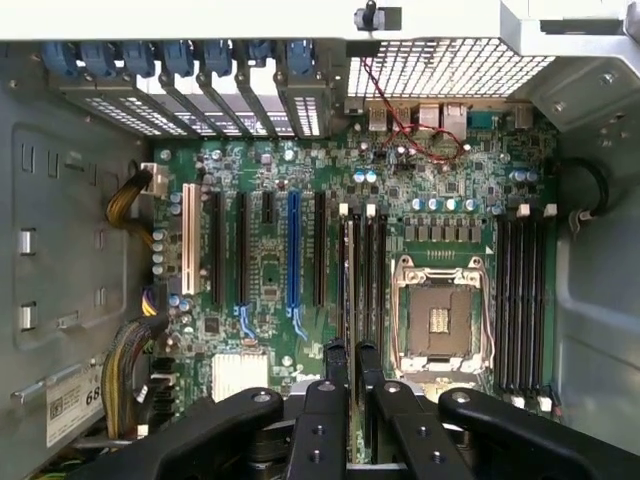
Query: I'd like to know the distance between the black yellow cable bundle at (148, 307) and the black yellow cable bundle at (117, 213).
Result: 7.4 cm
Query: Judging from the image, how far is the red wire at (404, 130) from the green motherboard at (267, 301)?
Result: 17.1 cm
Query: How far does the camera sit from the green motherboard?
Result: 31.8 cm
